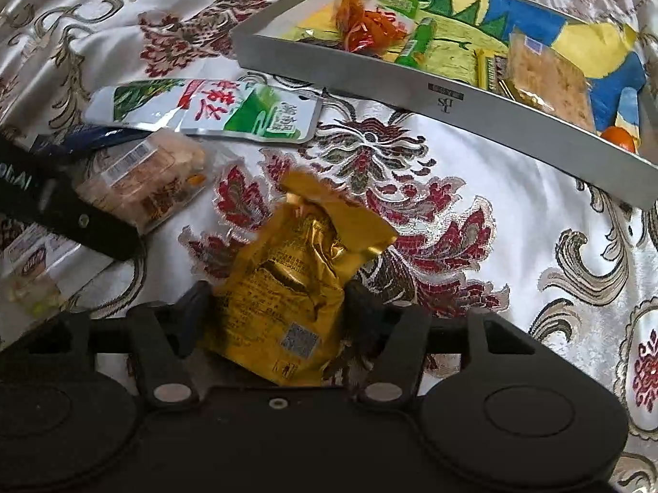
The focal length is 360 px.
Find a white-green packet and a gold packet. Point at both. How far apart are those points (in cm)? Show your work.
White-green packet: pixel (232, 109), depth ≈ 20.4 cm
Gold packet: pixel (275, 319), depth ≈ 12.7 cm
Difference in the image plane ≈ 10.1 cm
Depth difference = 20.4 − 12.7 = 7.7 cm
Total distance = √(difference in the image plane² + depth difference²) = √(10.1² + 7.7²) = 12.7 cm
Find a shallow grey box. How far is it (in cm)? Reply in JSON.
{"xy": [553, 141], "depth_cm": 16.8}
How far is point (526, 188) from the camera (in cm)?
17.3
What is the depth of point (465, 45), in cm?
28.0
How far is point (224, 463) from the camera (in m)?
0.04
